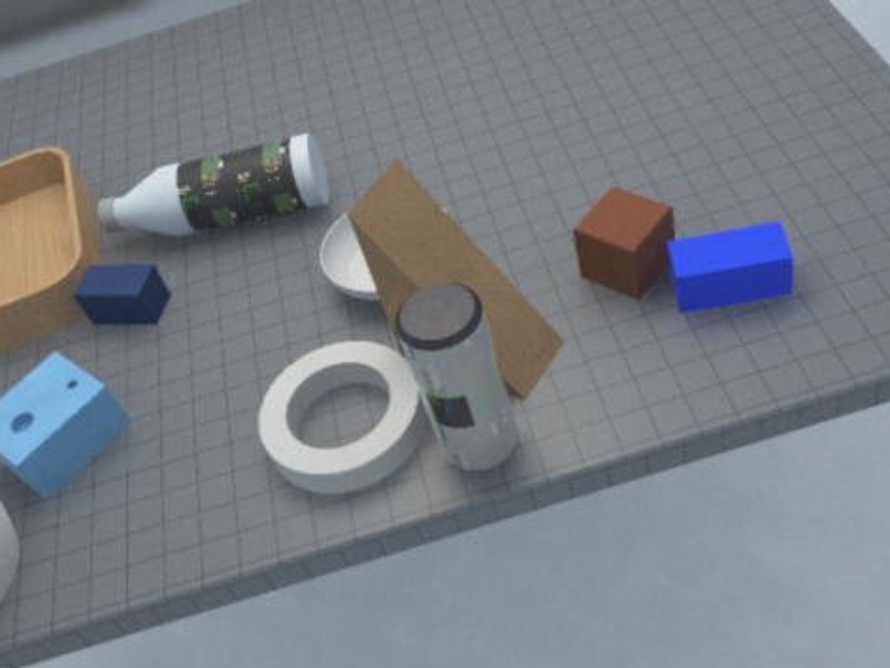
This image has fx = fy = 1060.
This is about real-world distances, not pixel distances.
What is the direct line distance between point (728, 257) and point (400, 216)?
228 millimetres
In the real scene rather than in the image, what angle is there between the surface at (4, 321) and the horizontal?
90 degrees
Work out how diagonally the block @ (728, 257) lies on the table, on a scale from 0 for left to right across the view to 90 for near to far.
2 degrees
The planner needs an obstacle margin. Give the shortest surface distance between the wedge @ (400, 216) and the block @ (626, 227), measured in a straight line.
57 millimetres
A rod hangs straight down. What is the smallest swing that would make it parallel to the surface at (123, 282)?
90 degrees
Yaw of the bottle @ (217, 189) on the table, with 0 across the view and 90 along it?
4 degrees
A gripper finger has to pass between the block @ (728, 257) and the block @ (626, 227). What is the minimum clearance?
7 millimetres
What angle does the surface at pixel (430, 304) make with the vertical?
90 degrees
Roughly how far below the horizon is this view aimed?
47 degrees
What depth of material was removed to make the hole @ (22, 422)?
10 millimetres
